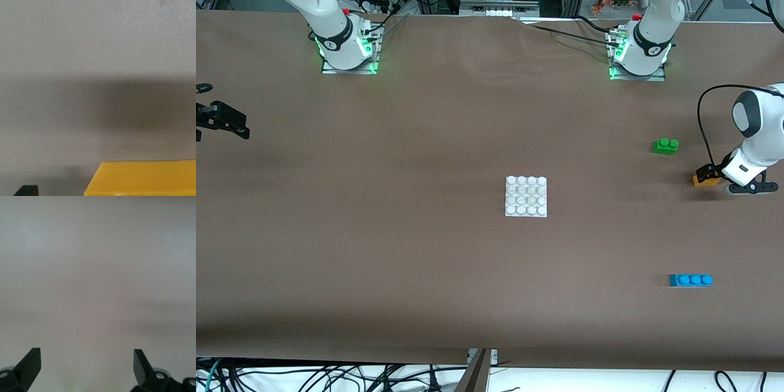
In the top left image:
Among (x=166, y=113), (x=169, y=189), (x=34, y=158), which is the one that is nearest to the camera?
(x=169, y=189)

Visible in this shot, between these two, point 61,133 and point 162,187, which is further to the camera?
point 61,133

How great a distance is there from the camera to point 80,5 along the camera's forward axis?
0.577 feet

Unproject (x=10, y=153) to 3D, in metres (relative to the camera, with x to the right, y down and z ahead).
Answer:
(-0.053, 0.034, 0.205)

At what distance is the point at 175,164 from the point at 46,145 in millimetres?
79

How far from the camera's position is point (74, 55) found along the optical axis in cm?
18.3

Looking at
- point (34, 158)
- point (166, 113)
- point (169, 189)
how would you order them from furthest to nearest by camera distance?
point (34, 158) → point (166, 113) → point (169, 189)

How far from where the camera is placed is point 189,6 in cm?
16.1

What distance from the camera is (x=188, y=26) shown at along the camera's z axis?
16.4 cm

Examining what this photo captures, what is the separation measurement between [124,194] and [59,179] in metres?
0.06

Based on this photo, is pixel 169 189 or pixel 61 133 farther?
pixel 61 133

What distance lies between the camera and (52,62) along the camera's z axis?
0.19 metres

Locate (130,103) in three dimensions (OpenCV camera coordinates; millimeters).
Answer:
(19, 3, 181)

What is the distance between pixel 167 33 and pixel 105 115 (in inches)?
2.36

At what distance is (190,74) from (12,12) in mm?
109

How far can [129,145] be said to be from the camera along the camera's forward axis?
186 mm

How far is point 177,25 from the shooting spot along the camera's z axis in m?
0.17

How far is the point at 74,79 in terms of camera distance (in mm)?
186

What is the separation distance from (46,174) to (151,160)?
66mm

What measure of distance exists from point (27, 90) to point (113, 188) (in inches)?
3.08

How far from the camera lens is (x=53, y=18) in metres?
0.18

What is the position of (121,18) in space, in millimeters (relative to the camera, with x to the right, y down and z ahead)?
(13, -44, 172)

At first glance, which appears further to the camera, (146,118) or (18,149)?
(18,149)
